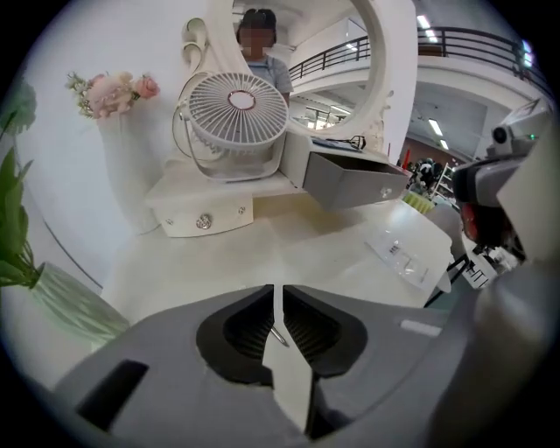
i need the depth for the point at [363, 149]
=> approximately 29.6 centimetres
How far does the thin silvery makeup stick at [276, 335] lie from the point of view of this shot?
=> approximately 12.5 centimetres
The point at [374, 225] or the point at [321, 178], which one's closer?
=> the point at [321, 178]
